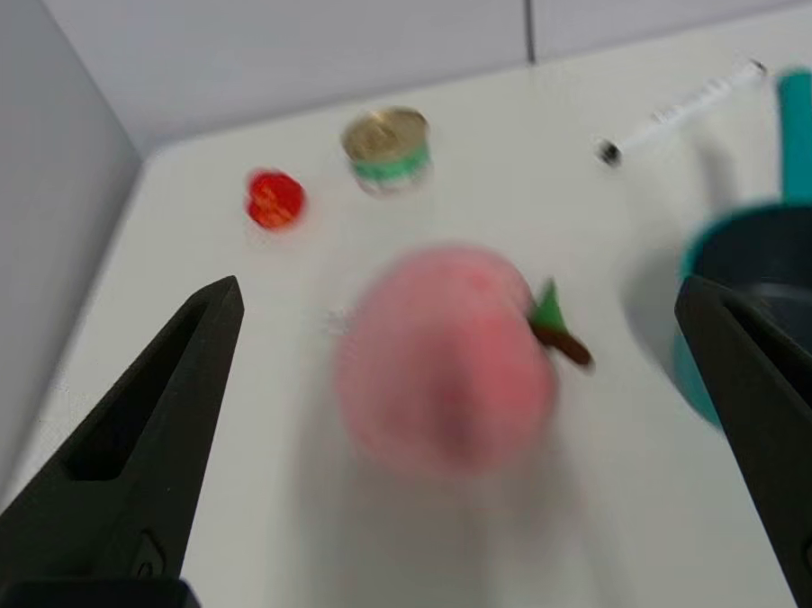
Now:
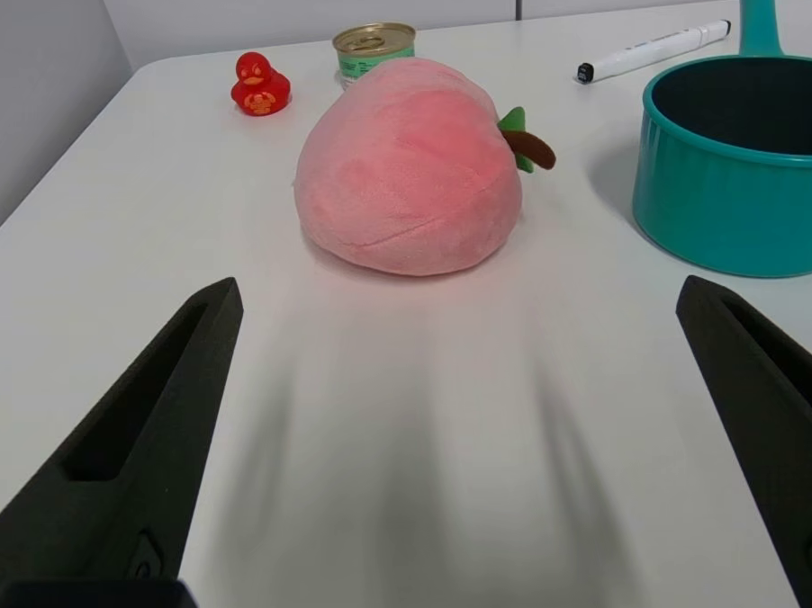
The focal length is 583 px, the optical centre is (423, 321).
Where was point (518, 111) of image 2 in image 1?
[550, 294]
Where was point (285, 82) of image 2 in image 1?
[298, 191]
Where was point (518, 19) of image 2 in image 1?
[531, 62]
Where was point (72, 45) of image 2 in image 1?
[81, 161]
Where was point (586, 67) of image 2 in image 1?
[610, 150]
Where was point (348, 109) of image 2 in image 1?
[378, 336]
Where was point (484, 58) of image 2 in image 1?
[500, 128]
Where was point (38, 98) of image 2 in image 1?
[58, 238]
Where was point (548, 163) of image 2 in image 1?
[583, 358]
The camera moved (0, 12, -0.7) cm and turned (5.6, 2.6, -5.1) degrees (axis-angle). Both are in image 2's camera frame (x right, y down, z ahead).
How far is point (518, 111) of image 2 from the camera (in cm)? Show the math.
In image 1: (550, 294)
Lens distortion: small
With the camera's turn undone = (550, 294) rotated by (-5.6, -2.6, 5.1) degrees = (522, 361)
Disparity in y = 361 − 111 = 250 px
Pixels from centre = 361 − 321 = 40 px
Depth = (focal length × move down − pixels from centre × move ahead) / disparity = (583 × 12 − 40 × (-0.7)) / 250 = (6996 − (-28)) / 250 = 7024 / 250 = 28.1 cm
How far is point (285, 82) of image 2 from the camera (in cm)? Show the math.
In image 1: (298, 191)
Lens distortion: small
With the camera's turn undone = (298, 191) rotated by (-5.6, -2.6, 5.1) degrees = (282, 237)
Disparity in y = 237 − 82 = 155 px
Pixels from centre = 237 − 321 = -84 px
Depth = (focal length × move down − pixels from centre × move ahead) / disparity = (583 × 12 − (-84) × (-0.7)) / 155 = (6996 − 58.8) / 155 = 6937.2 / 155 = 44.8 cm
